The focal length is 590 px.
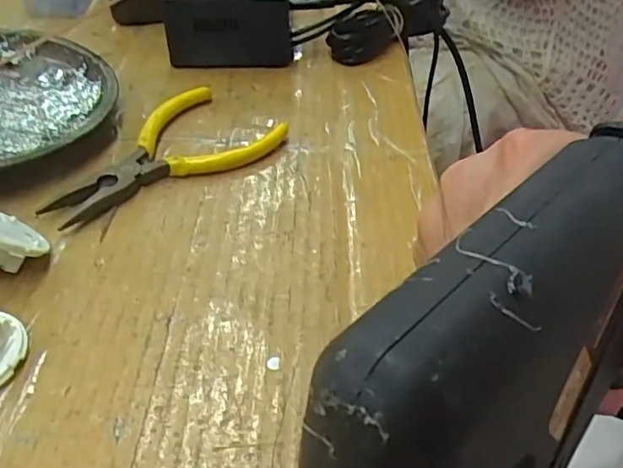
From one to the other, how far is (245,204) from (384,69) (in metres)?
0.160

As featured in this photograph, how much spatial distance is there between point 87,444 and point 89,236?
100mm

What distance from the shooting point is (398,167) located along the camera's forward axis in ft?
0.998

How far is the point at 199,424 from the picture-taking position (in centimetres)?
19.4

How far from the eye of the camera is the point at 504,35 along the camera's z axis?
74.9cm

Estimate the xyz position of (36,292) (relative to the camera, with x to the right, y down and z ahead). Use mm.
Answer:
(-109, 23, 234)

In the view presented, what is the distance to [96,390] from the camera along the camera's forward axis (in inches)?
7.94

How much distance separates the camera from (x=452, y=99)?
75.2cm

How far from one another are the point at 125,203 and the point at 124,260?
36mm

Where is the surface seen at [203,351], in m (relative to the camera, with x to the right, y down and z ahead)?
(-0.039, 0.043, 0.216)

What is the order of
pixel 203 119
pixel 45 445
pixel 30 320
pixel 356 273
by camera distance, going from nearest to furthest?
pixel 45 445
pixel 30 320
pixel 356 273
pixel 203 119

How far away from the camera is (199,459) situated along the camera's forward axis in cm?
18.5

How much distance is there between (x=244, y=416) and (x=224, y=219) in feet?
0.328

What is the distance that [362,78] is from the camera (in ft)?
1.232

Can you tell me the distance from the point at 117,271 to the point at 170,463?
0.292 ft

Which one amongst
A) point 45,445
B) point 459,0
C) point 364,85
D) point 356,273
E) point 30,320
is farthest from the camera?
point 459,0

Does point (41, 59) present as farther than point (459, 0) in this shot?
No

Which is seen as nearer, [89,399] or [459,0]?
[89,399]

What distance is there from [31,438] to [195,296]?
7.5 centimetres

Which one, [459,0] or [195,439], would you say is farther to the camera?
[459,0]

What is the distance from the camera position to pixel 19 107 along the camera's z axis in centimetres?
32.4

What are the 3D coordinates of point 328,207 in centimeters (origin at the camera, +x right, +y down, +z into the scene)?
(0.8, -1.2, 27.8)

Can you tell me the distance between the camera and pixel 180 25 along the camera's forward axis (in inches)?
13.99
